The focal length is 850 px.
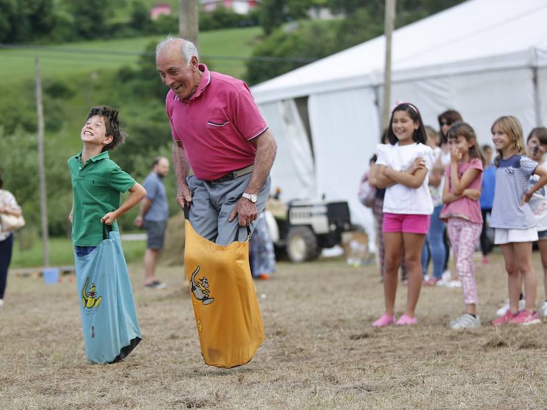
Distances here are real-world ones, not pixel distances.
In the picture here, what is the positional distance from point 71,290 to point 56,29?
213ft

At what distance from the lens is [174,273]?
50.5 ft

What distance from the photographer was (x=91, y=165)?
5.57 metres

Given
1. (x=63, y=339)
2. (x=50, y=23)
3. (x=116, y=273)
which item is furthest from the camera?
(x=50, y=23)

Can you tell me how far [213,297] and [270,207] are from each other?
12730 mm

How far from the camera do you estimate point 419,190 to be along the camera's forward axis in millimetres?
6733

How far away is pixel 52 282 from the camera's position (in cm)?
1479

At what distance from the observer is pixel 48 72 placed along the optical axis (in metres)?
76.7

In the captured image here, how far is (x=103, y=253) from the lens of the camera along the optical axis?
18.0ft

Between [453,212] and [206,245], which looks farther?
[453,212]

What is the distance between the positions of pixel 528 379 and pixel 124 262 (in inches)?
105

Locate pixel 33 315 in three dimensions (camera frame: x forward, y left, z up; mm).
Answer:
(8962, 2540, -1167)

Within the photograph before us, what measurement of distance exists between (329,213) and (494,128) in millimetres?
10072

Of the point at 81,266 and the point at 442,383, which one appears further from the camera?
the point at 81,266

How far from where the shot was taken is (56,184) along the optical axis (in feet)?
119

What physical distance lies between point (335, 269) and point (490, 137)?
4089 millimetres

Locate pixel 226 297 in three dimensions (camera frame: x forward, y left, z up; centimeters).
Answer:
(483, 27, -53)

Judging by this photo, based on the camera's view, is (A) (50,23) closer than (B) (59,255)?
No

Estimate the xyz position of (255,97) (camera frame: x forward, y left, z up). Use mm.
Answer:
(20559, 438, 2605)

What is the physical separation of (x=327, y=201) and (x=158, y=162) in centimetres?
686

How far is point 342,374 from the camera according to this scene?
192 inches

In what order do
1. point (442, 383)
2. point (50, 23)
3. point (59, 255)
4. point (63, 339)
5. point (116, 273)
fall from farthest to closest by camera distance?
point (50, 23)
point (59, 255)
point (63, 339)
point (116, 273)
point (442, 383)

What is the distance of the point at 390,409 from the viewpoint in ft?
12.9
